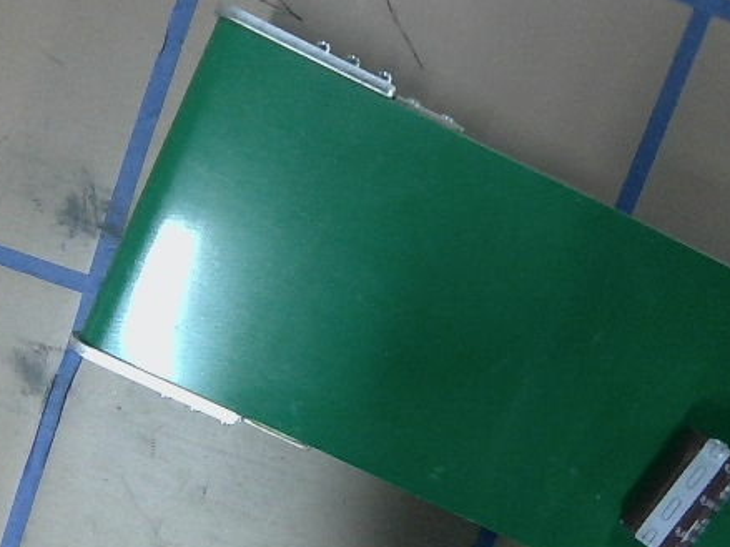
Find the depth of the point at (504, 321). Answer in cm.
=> 33.4
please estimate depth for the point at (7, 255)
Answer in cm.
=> 40.1
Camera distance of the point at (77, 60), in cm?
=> 39.4
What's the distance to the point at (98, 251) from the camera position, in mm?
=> 401
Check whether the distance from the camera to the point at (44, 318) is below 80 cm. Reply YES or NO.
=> YES
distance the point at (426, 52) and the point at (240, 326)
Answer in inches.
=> 6.7
